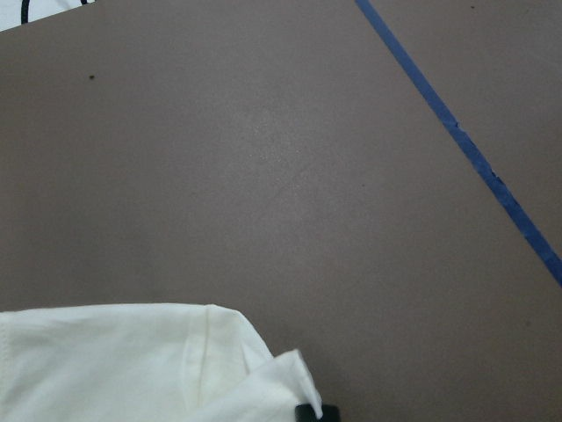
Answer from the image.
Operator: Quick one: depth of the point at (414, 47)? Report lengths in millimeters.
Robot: 303
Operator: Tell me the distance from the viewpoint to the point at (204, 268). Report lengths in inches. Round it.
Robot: 9
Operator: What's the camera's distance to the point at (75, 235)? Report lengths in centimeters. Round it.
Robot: 25
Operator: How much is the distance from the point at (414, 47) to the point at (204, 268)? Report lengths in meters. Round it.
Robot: 0.22
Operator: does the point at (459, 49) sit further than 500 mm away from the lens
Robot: No
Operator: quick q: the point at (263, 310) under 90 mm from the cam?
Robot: No
